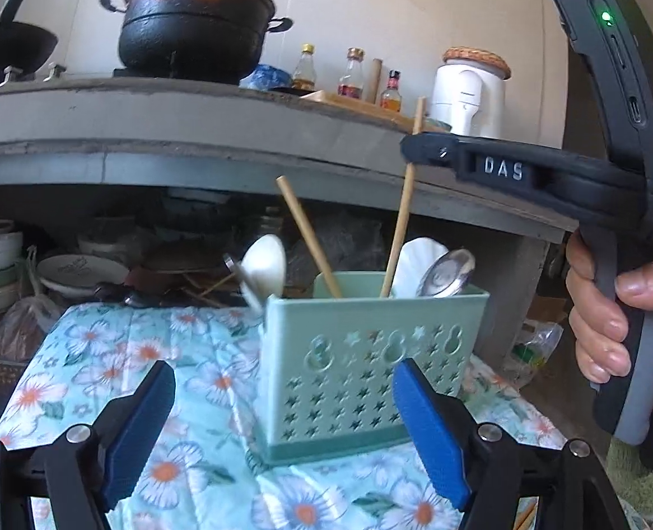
Which is further into the scene, pixel [187, 113] or pixel [114, 511]? pixel [187, 113]
Let me know the depth of pixel [125, 87]. [centimeters] A rough figure will do. 26 centimetres
Which of the two, pixel [236, 391] or pixel [481, 404], is further from the camera? pixel [481, 404]
What depth does the camera see pixel [62, 136] at? [centimeters] A rough figure will do. 25 centimetres
What depth would a depth sensor at the camera report for pixel [122, 106]? [centimeters] A rough figure will do. 27 centimetres
Distance between pixel [236, 391] and pixel [125, 87] please
[centimeters] A rough figure will do. 32 centimetres
